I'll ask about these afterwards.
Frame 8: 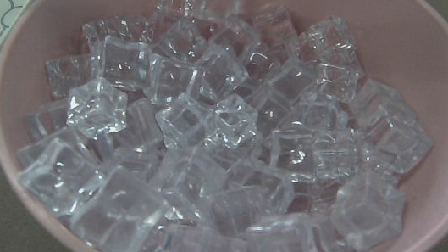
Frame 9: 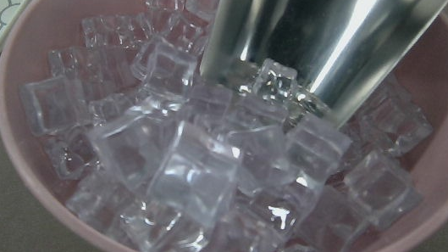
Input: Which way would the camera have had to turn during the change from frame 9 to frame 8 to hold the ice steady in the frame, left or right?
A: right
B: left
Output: B
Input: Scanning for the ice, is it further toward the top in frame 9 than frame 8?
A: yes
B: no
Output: B
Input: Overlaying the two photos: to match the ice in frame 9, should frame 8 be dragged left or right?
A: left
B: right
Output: B
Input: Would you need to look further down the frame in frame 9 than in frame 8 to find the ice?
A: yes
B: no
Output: A
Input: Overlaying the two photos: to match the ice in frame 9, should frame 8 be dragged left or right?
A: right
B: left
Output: A
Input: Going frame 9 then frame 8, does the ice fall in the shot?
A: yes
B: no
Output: B
